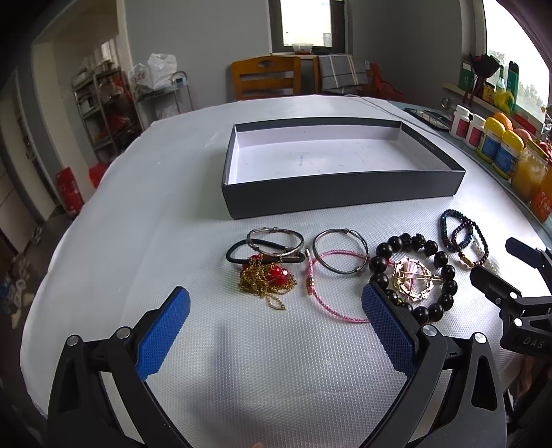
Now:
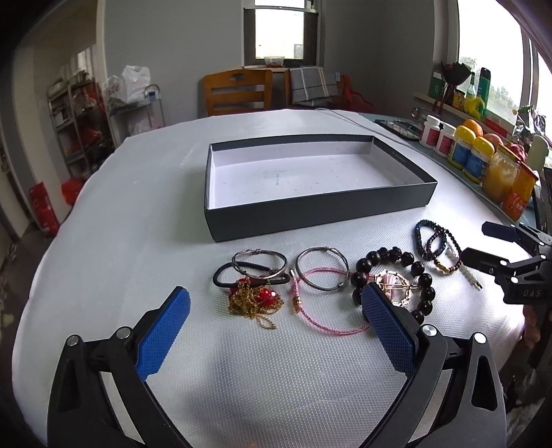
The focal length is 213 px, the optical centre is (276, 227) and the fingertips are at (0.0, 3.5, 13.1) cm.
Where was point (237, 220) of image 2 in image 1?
[256, 197]
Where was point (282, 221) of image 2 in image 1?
[302, 200]
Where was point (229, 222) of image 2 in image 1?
[247, 199]
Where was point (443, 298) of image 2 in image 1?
[466, 293]
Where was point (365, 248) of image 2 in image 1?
[387, 233]
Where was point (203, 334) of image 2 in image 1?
[211, 312]
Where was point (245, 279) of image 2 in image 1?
[258, 255]
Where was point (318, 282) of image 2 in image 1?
[335, 265]
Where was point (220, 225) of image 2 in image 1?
[238, 201]
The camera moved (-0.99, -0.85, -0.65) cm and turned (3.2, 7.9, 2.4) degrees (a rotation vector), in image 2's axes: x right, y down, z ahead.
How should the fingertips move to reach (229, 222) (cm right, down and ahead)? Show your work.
Same point in image 1: (247, 199)
Lens distortion: small
With the camera's turn undone = (247, 199) rotated by (-3.2, -7.9, -2.4) degrees = (216, 212)
Disparity in x = 216 − 229 = -13 px
Pixels from centre = 216 − 276 = -60 px
Depth = (focal length × move right − pixels from centre × move ahead) ÷ disparity = (213 × (-0.99) − (-60) × (-0.65)) ÷ (-13) = (-210.87 − 39) ÷ (-13) = -249.87 ÷ (-13) = 19.2 cm
Right of the camera = (x − centre x) × depth ÷ focal length = (229 − 276) × 19.2 ÷ 213 = -4.2 cm
Down from the camera = (y − centre y) × depth ÷ focal length = (222 − 227) × 19.2 ÷ 213 = -0.5 cm
Offset = (right, down, depth) − fingertips = (-4.2, -0.5, 19.2) − (0.0, 3.5, 13.1) = (-4.2, -4.0, 6.1) cm
Would the fingertips close on that exact spot? no
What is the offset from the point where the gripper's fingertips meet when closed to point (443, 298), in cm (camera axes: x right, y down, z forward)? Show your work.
Same point in image 1: (466, 293)
Lens distortion: too large to triangulate
Estimated depth ≈ 14.8 cm
Right of the camera ≈ 16.1 cm
Down from the camera ≈ 6.8 cm
Offset = (right, down, depth) − fingertips = (16.1, 6.8, 14.8) − (0.0, 3.5, 13.1) = (16.1, 3.3, 1.7) cm
Would the fingertips close on that exact spot? no
